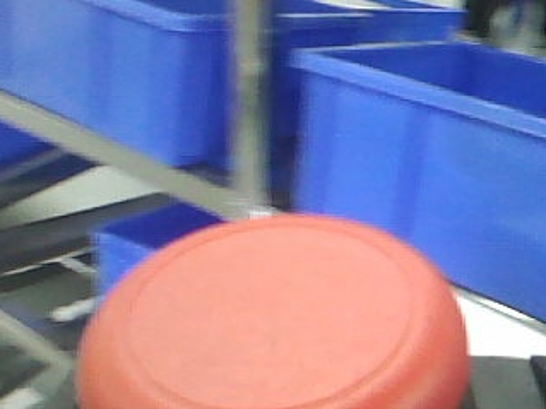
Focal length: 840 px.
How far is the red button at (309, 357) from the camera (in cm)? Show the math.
Physical span ≈ 3.7 cm
Endpoints: (79, 390), (464, 335)
Span in the image = √((464 − 79)² + (390 − 335)²) = 389 px
Depth = focal length × physical span ÷ span in the image = 840 × 3.7 ÷ 389 = 8.0 cm
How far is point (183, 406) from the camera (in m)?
0.07
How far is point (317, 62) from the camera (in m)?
0.79
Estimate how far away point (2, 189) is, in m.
1.48
